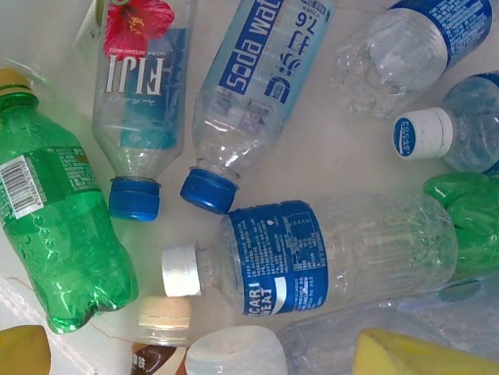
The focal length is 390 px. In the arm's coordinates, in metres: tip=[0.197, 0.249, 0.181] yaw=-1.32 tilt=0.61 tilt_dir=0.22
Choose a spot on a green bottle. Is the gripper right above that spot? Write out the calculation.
Green bottle: pixel (46, 193)
Going straight down, the gripper lands at: (196, 297)
Gap right in the picture ≈ -0.082 m
Gap up in the picture ≈ 0.056 m
Picture right, in the arm's axes = (cos(yaw), sin(yaw)) = (cos(-1.32), sin(-1.32)) = (0.248, -0.969)
Picture up, in the arm's axes = (-sin(yaw), cos(yaw)) = (0.969, 0.248)
Move = gap right × picture right + gap up × picture up = -0.082 × (0.248, -0.969) + 0.056 × (0.969, 0.248) = (0.034, 0.093) m
Goal = tip + move = (0.197, 0.249) + (0.034, 0.093) = (0.231, 0.342) m
Distance to move = √(0.034² + 0.093²) = 0.099 m
Lined up (within 0.02 m)? 0.099 ≥ 0.02, so no
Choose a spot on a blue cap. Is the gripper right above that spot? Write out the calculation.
Blue cap: pixel (207, 190)
Going straight down, the gripper lands at: (196, 297)
Gap right in the picture ≈ 0.006 m
Gap up in the picture ≈ 0.063 m
Picture right, in the arm's axes = (cos(yaw), sin(yaw)) = (cos(-1.32), sin(-1.32)) = (0.248, -0.969)
Picture up, in the arm's axes = (-sin(yaw), cos(yaw)) = (0.969, 0.248)
Move = gap right × picture right + gap up × picture up = 0.006 × (0.248, -0.969) + 0.063 × (0.969, 0.248) = (0.063, 0.010) m
Goal = tip + move = (0.197, 0.249) + (0.063, 0.010) = (0.260, 0.259) m
Distance to move = √(0.063² + 0.010²) = 0.064 m
Lined up (within 0.02 m)? 0.064 ≥ 0.02, so no
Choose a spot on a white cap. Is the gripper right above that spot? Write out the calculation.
White cap: pixel (423, 133)
Going straight down, the gripper lands at: (196, 297)
Gap right in the picture ≈ 0.133 m
Gap up in the picture ≈ 0.097 m
Picture right, in the arm's axes = (cos(yaw), sin(yaw)) = (cos(-1.32), sin(-1.32)) = (0.248, -0.969)
Picture up, in the arm's axes = (-sin(yaw), cos(yaw)) = (0.969, 0.248)
Move = gap right × picture right + gap up × picture up = 0.133 × (0.248, -0.969) + 0.097 × (0.969, 0.248) = (0.127, -0.105) m
Goal = tip + move = (0.197, 0.249) + (0.127, -0.105) = (0.324, 0.144) m
Distance to move = √(0.127² + (-0.105)²) = 0.165 m
Lined up (within 0.02 m)? 0.165 ≥ 0.02, so no
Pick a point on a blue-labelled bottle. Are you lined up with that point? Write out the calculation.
Blue-labelled bottle: pixel (148, 6)
Going straight down, the gripper lands at: (196, 297)
Gap right in the picture ≈ -0.031 m
Gap up in the picture ≈ 0.169 m
Picture right, in the arm's axes = (cos(yaw), sin(yaw)) = (cos(-1.32), sin(-1.32)) = (0.248, -0.969)
Picture up, in the arm's axes = (-sin(yaw), cos(yaw)) = (0.969, 0.248)
Move = gap right × picture right + gap up × picture up = -0.031 × (0.248, -0.969) + 0.169 × (0.969, 0.248) = (0.156, 0.072) m
Goal = tip + move = (0.197, 0.249) + (0.156, 0.072) = (0.353, 0.321) m
Distance to move = √(0.156² + 0.072²) = 0.172 m
Lined up (within 0.02 m)? 0.172 ≥ 0.02, so no
